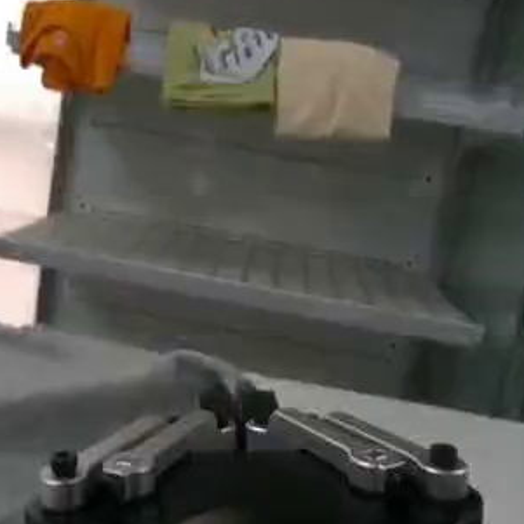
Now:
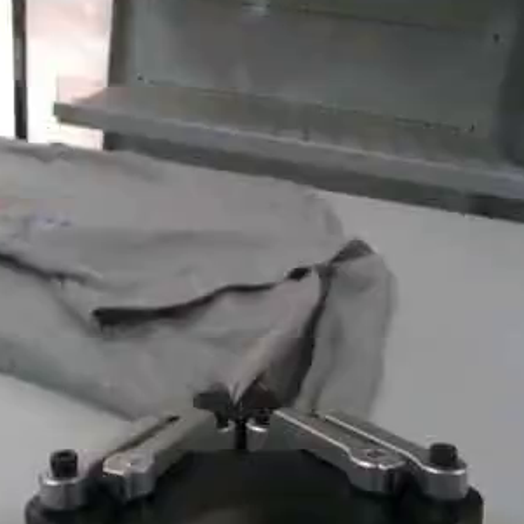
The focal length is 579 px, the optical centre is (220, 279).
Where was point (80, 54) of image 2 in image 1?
[21, 181]
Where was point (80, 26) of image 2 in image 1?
[26, 151]
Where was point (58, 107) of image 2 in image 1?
out of view
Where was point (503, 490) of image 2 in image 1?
out of view
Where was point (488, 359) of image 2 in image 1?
out of view
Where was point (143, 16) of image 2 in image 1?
[88, 147]
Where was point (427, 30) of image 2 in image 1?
[363, 171]
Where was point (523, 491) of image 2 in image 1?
out of view
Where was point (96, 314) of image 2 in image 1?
out of view
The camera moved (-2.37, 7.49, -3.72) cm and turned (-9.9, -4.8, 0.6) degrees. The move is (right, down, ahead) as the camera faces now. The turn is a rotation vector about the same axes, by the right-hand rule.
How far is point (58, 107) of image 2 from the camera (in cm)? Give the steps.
Match in image 1: out of view, so can't triangulate
Depth ≈ 109.1 cm
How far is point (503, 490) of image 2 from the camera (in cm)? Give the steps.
Match in image 1: out of view, so can't triangulate
Depth ≈ 20.3 cm
